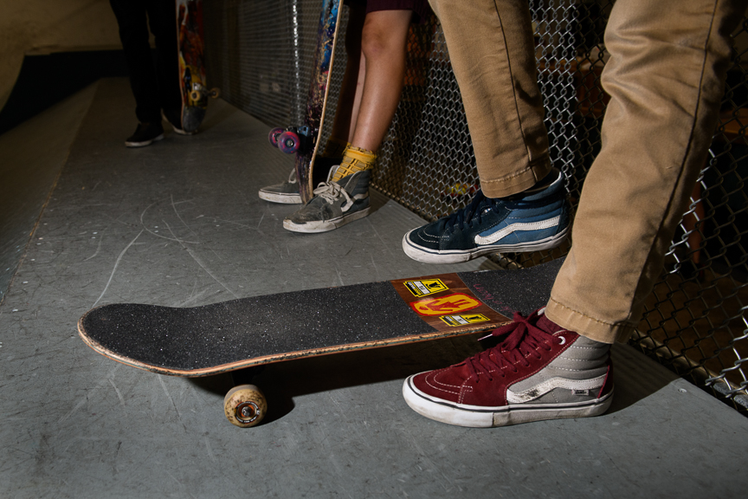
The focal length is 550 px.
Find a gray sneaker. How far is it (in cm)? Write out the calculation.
Pixel: (333, 204)
Opposite edges: (288, 230), (370, 176)
Size in pixels = sqrt((370 - 288)^2 + (230 - 176)^2) = 98 px
Actual size ≈ 22.8 cm
Depth = focal length * actual size / size in pixels = 550 * 22.8 / 98 = 128.0 cm
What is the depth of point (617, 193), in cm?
61.6
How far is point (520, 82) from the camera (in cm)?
87.5
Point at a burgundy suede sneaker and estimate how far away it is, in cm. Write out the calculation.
Pixel: (519, 378)
Opposite edges: (406, 398), (610, 364)
Size in pixels = sqrt((610 - 406)^2 + (398 - 364)^2) = 207 px
Actual size ≈ 26.1 cm
Depth = focal length * actual size / size in pixels = 550 * 26.1 / 207 = 69.3 cm
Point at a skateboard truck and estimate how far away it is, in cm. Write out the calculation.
Pixel: (293, 139)
Opposite edges: (267, 139), (315, 139)
Size in pixels = 315 - 267 = 48 px
Actual size ≈ 11.5 cm
Depth = focal length * actual size / size in pixels = 550 * 11.5 / 48 = 131.8 cm
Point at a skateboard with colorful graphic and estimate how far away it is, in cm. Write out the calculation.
Pixel: (310, 326)
Opposite edges: (95, 350), (549, 291)
Size in pixels = sqrt((549 - 95)^2 + (350 - 291)^2) = 458 px
Actual size ≈ 62.0 cm
Depth = focal length * actual size / size in pixels = 550 * 62.0 / 458 = 74.5 cm
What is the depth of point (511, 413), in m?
0.690
